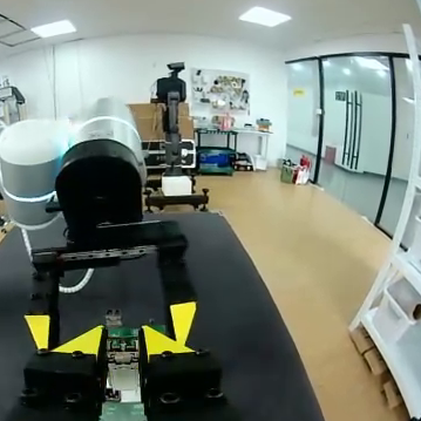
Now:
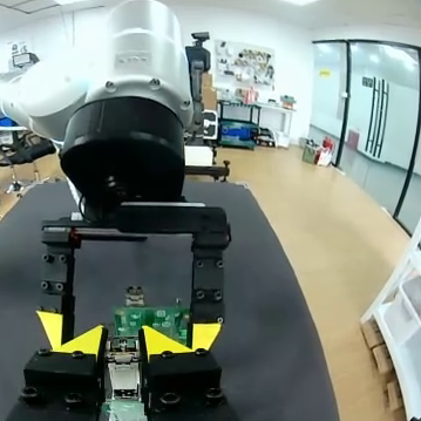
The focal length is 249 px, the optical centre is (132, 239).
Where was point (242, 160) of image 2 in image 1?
[221, 186]
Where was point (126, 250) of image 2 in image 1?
[103, 276]
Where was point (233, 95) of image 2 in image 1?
[210, 122]
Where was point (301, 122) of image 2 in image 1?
[278, 143]
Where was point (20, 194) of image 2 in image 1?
[4, 229]
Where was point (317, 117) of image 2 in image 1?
[293, 137]
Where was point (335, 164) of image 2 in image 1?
[314, 181]
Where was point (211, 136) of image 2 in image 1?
[190, 165]
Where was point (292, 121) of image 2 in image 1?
[269, 143]
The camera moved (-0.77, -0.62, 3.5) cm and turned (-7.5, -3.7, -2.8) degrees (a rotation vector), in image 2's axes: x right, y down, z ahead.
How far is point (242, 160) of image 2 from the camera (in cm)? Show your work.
Same point in image 1: (221, 186)
Lens distortion: too large to triangulate
Depth ≈ 291.6 cm
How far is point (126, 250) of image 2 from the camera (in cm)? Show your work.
Same point in image 1: (103, 276)
Lens distortion: small
Corrected for the turn = (103, 276) rotated by (7.5, 3.7, 2.8) degrees = (118, 242)
Parallax in x = 118 − 126 = -8 px, too small to triangulate
Depth ≈ 47.5 cm
